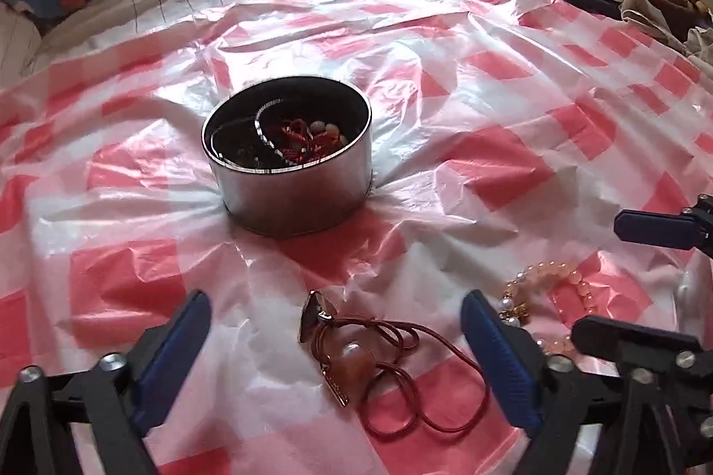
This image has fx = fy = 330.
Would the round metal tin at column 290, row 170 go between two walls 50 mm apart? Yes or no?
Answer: no
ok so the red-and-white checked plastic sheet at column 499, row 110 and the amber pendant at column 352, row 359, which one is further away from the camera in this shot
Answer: red-and-white checked plastic sheet
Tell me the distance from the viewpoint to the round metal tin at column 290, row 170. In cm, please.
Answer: 15.1
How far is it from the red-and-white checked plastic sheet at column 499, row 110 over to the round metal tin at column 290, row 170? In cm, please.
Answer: 16.7
